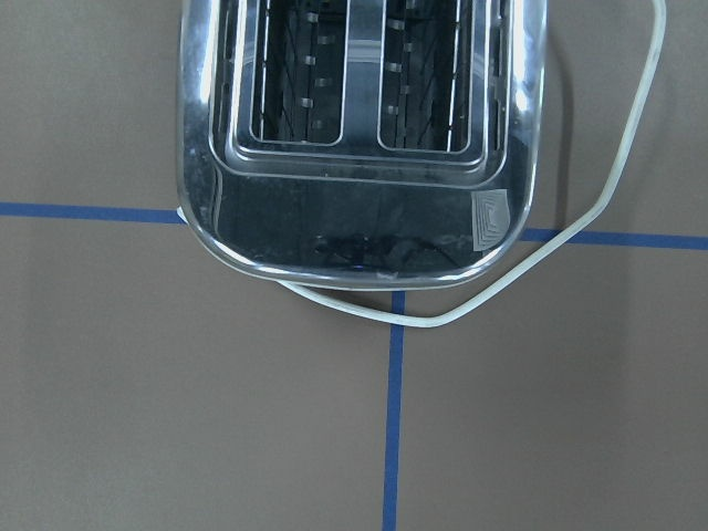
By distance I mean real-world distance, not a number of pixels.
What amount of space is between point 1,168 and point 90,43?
0.387 feet

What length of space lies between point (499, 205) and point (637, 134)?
258 millimetres

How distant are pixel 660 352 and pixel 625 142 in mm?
162

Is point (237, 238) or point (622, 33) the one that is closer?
point (237, 238)

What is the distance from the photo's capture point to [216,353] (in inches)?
15.27

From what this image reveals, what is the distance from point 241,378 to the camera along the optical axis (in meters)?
0.387

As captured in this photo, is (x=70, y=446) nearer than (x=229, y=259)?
No

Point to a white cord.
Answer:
(539, 256)

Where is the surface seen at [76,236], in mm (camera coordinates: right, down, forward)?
(-211, -24, 391)

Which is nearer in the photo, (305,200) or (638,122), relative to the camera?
(305,200)

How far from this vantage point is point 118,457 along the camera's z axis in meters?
0.383

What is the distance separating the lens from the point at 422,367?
1.278 feet

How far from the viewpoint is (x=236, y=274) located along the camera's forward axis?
1.283ft

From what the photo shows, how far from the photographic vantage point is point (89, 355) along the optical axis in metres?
0.387

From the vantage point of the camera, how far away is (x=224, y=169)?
0.211m

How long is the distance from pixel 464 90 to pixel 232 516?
0.336 metres

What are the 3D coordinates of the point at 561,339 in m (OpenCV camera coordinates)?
(0.158, 0.054, 0.392)

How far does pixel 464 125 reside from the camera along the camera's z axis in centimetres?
22.4
